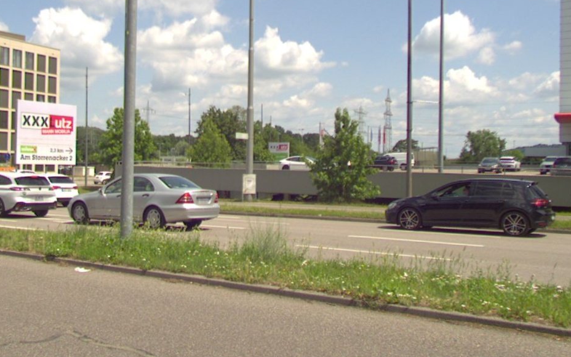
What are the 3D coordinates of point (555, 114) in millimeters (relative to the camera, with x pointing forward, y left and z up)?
(71580, -29117, 6901)

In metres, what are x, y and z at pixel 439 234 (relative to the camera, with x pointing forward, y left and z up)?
(16.04, -3.77, -1.35)

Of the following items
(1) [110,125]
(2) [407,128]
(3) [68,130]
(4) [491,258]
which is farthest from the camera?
(1) [110,125]

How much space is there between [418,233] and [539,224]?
9.23 ft

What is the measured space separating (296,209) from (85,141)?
40814mm

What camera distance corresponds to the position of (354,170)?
2735 centimetres

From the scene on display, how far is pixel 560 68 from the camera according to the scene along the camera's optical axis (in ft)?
251

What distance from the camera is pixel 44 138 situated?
40874mm

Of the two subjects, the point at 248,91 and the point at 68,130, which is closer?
the point at 248,91

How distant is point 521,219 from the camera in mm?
16260

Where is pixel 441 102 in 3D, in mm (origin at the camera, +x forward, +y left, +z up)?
(30545, -7330, 3581)

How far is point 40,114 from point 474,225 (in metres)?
32.7

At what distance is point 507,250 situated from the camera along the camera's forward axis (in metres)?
12.3

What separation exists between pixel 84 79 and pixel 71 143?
17.4 meters

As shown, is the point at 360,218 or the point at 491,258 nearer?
the point at 491,258

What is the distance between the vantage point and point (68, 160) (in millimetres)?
42749

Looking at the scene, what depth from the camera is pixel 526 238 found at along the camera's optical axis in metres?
15.6

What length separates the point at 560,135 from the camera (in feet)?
252

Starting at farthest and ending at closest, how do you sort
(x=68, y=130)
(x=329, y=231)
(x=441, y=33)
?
(x=68, y=130)
(x=441, y=33)
(x=329, y=231)

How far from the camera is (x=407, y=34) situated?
25224 mm

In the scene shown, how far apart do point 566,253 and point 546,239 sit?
133 inches

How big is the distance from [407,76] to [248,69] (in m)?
7.25

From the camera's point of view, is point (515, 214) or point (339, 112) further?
point (339, 112)
